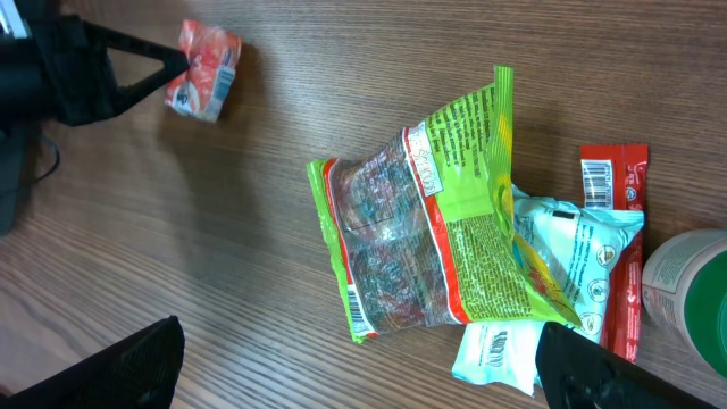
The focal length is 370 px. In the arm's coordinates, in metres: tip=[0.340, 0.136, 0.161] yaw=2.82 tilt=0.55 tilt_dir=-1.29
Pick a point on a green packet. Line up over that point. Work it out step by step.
Green packet: pixel (435, 265)
Spot straight below the gripper: (434, 266)
Error right in the picture ≈ 0.001 m
Error up in the picture ≈ 0.001 m
Picture right, in the arm's axes = (cos(yaw), sin(yaw)) = (cos(2.82), sin(2.82)) = (-0.949, 0.316)
Picture up, in the arm's axes = (-sin(yaw), cos(yaw)) = (-0.316, -0.949)
Move = error right · picture right + error up · picture up = 0.001 · (-0.949, 0.316) + 0.001 · (-0.316, -0.949) = (-0.001, -0.001) m
New position = tip + move = (0.340, 0.136) + (-0.001, -0.001) = (0.339, 0.135) m
Length of the move = √((-0.001)² + (-0.001)²) = 0.001 m
Already lined up (within 0.02 m)? 0.001 < 0.02, so yes
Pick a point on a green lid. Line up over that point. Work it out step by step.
Green lid: pixel (705, 306)
Spot straight below the gripper: (434, 266)
Error right in the picture ≈ 0.114 m
Error up in the picture ≈ -0.005 m
Picture right, in the arm's axes = (cos(yaw), sin(yaw)) = (cos(2.82), sin(2.82)) = (-0.949, 0.316)
Picture up, in the arm's axes = (-sin(yaw), cos(yaw)) = (-0.316, -0.949)
Move = error right · picture right + error up · picture up = 0.114 · (-0.949, 0.316) + (-0.005) · (-0.316, -0.949) = (-0.107, 0.041) m
New position = tip + move = (0.340, 0.136) + (-0.107, 0.041) = (0.233, 0.177) m
Length of the move = √((-0.107)² + 0.041²) = 0.115 m
Already lined up (within 0.02 m)? 0.115 ≥ 0.02, so no
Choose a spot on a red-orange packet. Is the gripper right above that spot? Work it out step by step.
Red-orange packet: pixel (198, 90)
Spot straight below the gripper: (434, 266)
Error right in the picture ≈ -0.197 m
Error up in the picture ≈ 0.132 m
Picture right, in the arm's axes = (cos(yaw), sin(yaw)) = (cos(2.82), sin(2.82)) = (-0.949, 0.316)
Picture up, in the arm's axes = (-sin(yaw), cos(yaw)) = (-0.316, -0.949)
Move = error right · picture right + error up · picture up = -0.197 · (-0.949, 0.316) + 0.132 · (-0.316, -0.949) = (0.145, -0.188) m
New position = tip + move = (0.340, 0.136) + (0.145, -0.188) = (0.485, -0.052) m
Length of the move = √(0.145² + (-0.188)²) = 0.237 m
Lined up (within 0.02 m)? 0.237 ≥ 0.02, so no
